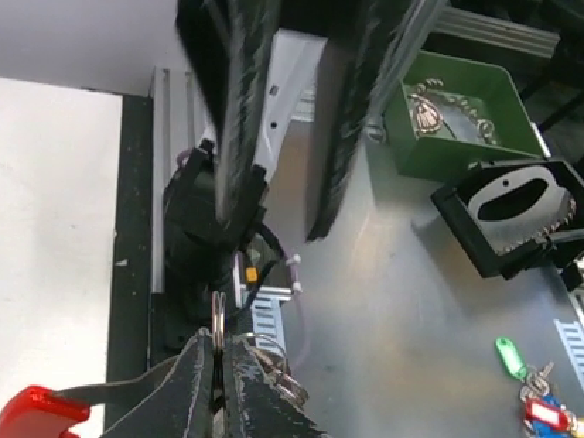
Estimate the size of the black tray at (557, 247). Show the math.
Actual size ≈ 15.3 cm
Opposite edges: (492, 163), (562, 269)
Apparent size = sqrt((562 - 492)^2 + (269 - 163)^2) = 127 px
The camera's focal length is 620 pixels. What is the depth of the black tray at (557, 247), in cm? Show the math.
Distance = focal length * actual size / apparent size = 620 * 15.3 / 127 = 74.7 cm
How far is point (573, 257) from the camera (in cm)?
72.3
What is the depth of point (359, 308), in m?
0.642
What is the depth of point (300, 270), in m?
0.653
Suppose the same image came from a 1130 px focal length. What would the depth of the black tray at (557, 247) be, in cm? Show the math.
Distance = focal length * actual size / apparent size = 1130 * 15.3 / 127 = 136.1 cm
